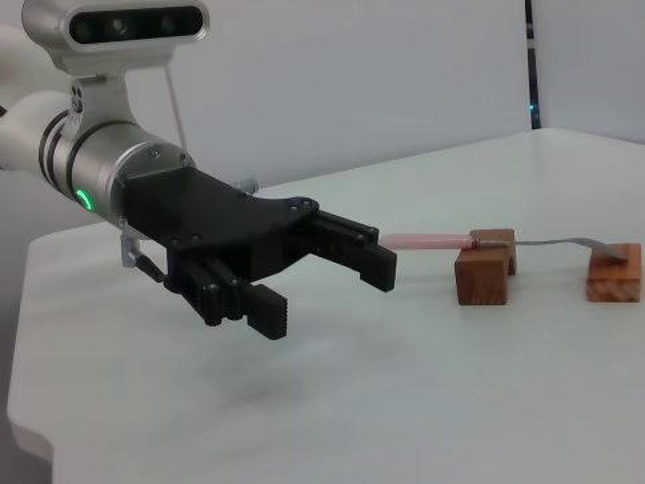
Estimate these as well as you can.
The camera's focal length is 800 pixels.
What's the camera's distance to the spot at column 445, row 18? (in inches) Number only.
34.2
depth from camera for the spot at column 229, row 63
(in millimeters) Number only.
829
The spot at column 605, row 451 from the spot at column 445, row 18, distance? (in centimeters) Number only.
63.4
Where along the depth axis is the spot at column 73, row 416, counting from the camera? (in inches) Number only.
16.8
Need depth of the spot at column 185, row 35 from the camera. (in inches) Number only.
15.3
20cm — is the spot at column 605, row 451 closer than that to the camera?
no
